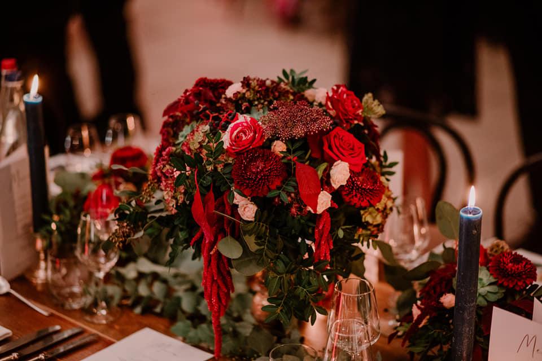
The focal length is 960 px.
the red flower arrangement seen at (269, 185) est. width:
38 cm
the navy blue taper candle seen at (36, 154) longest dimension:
28 cm
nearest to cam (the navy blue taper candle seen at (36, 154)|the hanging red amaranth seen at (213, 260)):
The hanging red amaranth
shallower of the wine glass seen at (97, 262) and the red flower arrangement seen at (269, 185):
The red flower arrangement
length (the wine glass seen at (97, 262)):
18 cm
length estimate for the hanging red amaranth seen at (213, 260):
27 cm
